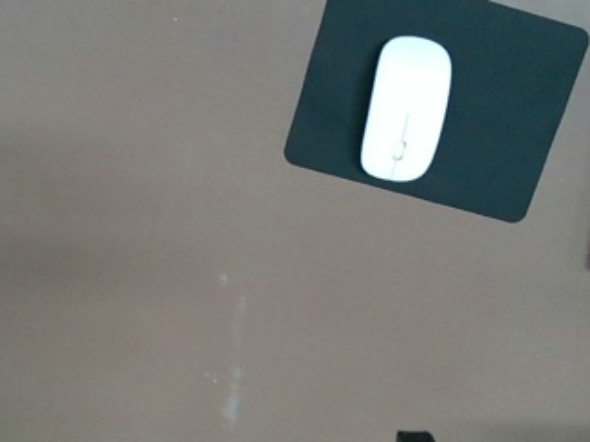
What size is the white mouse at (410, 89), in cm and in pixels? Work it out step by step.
True size ≈ 11.1 cm
Edges: (393, 181), (421, 38)
Size in the image = √((421 − 393)² + (181 − 38)²) = 146 px
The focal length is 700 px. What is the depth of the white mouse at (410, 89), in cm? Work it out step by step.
Distance from the camera = focal length × true size / size in the image = 700 × 11.1 / 146 = 53.2 cm
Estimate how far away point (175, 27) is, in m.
0.537
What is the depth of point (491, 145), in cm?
56.1
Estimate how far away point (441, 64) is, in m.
0.527
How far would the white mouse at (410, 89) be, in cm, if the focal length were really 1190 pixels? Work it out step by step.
Distance from the camera = focal length × true size / size in the image = 1190 × 11.1 / 146 = 90.5 cm
